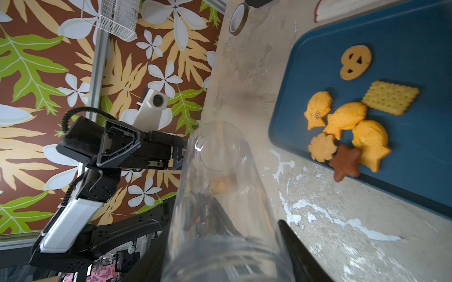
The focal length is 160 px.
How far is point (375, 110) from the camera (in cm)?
21.8
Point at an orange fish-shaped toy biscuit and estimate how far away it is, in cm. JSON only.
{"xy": [349, 115], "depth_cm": 22.9}
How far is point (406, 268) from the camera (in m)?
0.181
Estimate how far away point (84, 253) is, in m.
0.412
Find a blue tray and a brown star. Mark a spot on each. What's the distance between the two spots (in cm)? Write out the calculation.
Blue tray: pixel (405, 32), depth ≈ 20.2 cm
Brown star: pixel (344, 162), depth ≈ 21.9 cm
Difference across the image ≈ 17.0 cm
Depth difference = 21.9 − 20.2 = 1.7 cm
Straight-line distance = √(difference across the image² + depth difference²) = √(17.0² + 1.7²) = 17.1 cm
